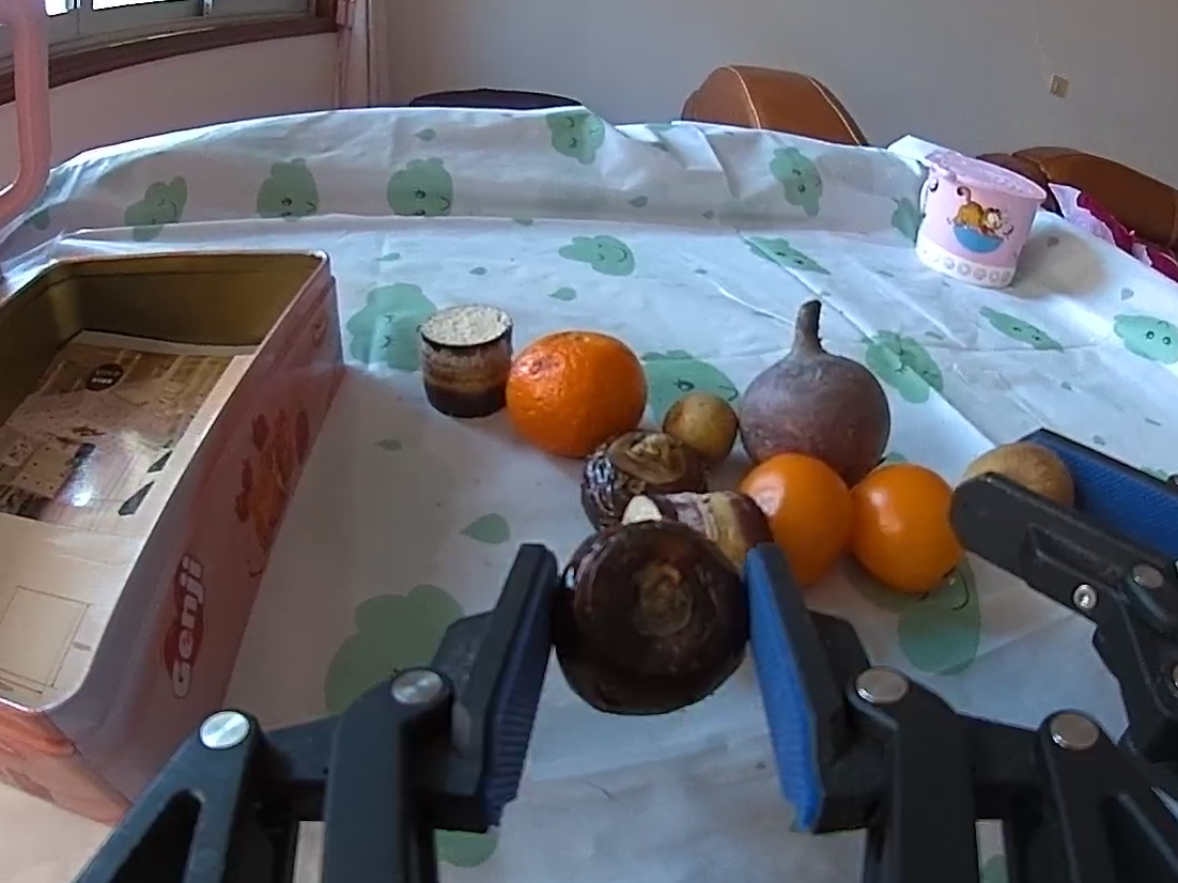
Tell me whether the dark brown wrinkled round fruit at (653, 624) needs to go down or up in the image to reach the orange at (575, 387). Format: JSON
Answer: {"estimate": "up"}
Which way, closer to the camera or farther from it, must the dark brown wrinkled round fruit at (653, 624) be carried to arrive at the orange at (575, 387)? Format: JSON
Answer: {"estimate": "farther"}
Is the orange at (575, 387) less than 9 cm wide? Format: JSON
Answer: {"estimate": true}
